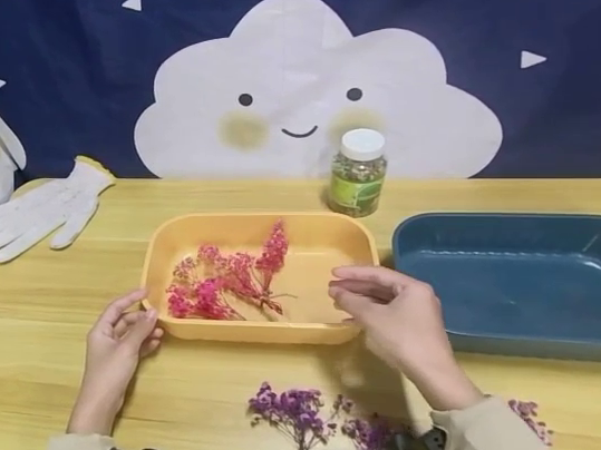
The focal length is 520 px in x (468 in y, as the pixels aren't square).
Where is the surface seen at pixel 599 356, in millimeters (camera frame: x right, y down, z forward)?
(271, 138, 577)

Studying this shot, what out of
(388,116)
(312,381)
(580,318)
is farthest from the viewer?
(388,116)

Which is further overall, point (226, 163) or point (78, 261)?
point (226, 163)

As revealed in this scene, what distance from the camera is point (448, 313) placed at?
2.039 feet

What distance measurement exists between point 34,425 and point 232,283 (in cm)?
26.8

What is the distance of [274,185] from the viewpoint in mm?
740

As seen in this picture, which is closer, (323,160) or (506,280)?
(506,280)

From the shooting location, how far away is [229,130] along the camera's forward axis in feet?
2.304

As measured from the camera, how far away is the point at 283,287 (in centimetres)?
60.2

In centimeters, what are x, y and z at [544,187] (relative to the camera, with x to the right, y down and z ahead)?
(28.9, -5.1, 73.8)

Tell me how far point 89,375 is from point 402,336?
0.273 metres

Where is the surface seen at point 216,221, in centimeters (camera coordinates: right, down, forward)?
(-10.2, -0.5, 64.1)

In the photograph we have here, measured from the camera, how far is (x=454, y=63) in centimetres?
65.2

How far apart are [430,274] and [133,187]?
0.406 m

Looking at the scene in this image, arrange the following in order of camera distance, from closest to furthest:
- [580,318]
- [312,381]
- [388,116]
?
[312,381] → [580,318] → [388,116]

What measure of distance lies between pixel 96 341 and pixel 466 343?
0.376 metres

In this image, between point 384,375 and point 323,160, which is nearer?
point 384,375

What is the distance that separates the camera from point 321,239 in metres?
0.644

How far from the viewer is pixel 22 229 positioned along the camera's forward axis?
0.653 m

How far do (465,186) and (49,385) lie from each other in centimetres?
57.6

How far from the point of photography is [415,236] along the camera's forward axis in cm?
65.6

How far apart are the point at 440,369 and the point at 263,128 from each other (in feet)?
1.361

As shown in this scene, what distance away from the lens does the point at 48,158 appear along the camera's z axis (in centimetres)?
70.0
